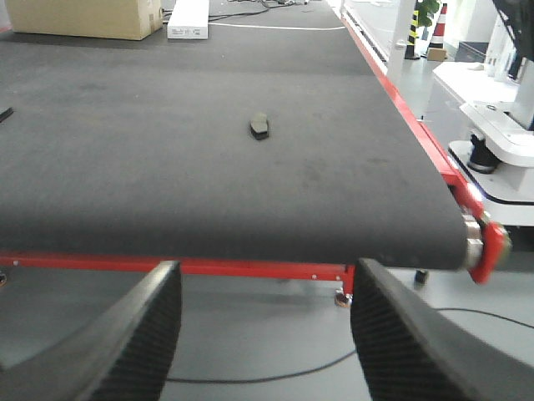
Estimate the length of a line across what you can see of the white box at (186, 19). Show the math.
True span ≈ 13.7 cm
Opposite edges: (169, 19), (208, 19)
Apparent span = 208 − 169 = 39 px
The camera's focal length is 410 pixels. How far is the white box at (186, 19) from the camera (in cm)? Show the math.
Distance from the camera = focal length × true span / apparent span = 410 × 13.7 / 39 = 144.0 cm
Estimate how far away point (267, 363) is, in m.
1.225
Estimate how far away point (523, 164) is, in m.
1.427
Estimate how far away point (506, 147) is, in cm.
143.5
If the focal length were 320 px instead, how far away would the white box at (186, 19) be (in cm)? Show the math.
Distance from the camera = focal length × true span / apparent span = 320 × 13.7 / 39 = 112.4 cm
